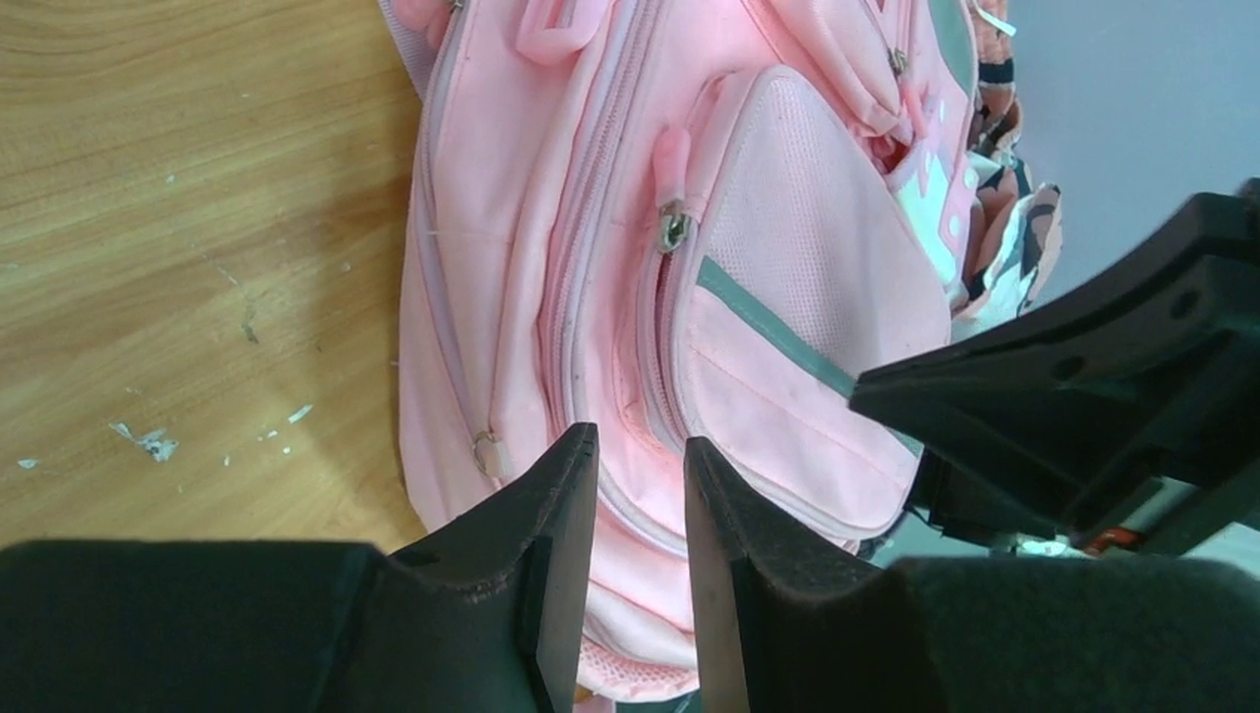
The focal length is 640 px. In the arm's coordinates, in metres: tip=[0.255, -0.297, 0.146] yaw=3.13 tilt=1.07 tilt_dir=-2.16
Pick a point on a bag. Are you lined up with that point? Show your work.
Bag: pixel (693, 189)
Going straight down, the gripper lands at: (498, 415)
Offset right in the picture: about 0.054 m
Offset up in the picture: about 0.072 m
Picture right, in the arm's axes = (cos(yaw), sin(yaw)) = (cos(3.13), sin(3.13)) = (-1.000, 0.012)
Picture up, in the arm's axes = (-sin(yaw), cos(yaw)) = (-0.012, -1.000)
Move = offset right * picture right + offset up * picture up = 0.054 * (-1.000, 0.012) + 0.072 * (-0.012, -1.000) = (-0.055, -0.071) m
New position = tip + move = (0.255, -0.297) + (-0.055, -0.071) = (0.200, -0.368) m
Length of the move = sqrt((-0.055)^2 + (-0.071)^2) = 0.090 m
Lined up (within 0.02 m)? 0.090 >= 0.02, so no
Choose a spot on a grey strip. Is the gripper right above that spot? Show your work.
Grey strip: pixel (719, 282)
Going straight down, the gripper lands at: (498, 415)
Offset right in the picture: about 0.065 m
Offset up in the picture: about 0.043 m
Picture right, in the arm's axes = (cos(yaw), sin(yaw)) = (cos(3.13), sin(3.13)) = (-1.000, 0.012)
Picture up, in the arm's axes = (-sin(yaw), cos(yaw)) = (-0.012, -1.000)
Move = offset right * picture right + offset up * picture up = 0.065 * (-1.000, 0.012) + 0.043 * (-0.012, -1.000) = (-0.066, -0.042) m
New position = tip + move = (0.255, -0.297) + (-0.066, -0.042) = (0.189, -0.339) m
Length of the move = sqrt((-0.066)^2 + (-0.042)^2) = 0.078 m
Lined up (within 0.02 m)? 0.078 >= 0.02, so no
